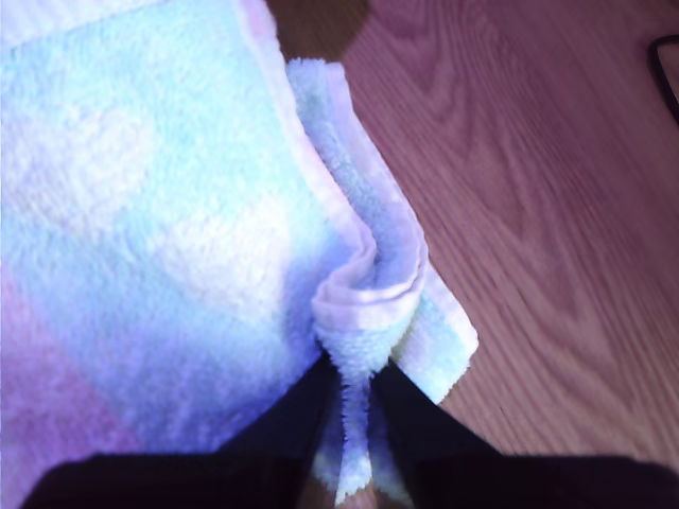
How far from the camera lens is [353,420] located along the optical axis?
11.1cm

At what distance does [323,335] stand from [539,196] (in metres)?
0.132

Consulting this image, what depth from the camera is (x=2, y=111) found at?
0.430 ft

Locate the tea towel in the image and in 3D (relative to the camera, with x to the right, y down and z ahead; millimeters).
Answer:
[159, 244], at (-49, -3, 126)

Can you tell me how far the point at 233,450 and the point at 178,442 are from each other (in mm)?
35

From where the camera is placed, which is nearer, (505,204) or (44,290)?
(44,290)

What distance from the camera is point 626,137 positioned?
0.235m

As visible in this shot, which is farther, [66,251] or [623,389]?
[623,389]

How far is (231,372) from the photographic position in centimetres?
11.6

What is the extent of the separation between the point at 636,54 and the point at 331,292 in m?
0.259

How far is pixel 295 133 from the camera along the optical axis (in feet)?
0.484

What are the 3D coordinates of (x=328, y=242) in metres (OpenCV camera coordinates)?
(-0.005, -0.004, 0.135)

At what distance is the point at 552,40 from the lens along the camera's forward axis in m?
0.250

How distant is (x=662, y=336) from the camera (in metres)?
0.188

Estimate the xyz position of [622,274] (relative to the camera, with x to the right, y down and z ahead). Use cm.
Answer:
(11.2, 0.7, 19.6)

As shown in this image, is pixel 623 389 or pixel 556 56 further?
pixel 556 56

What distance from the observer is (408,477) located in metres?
0.077
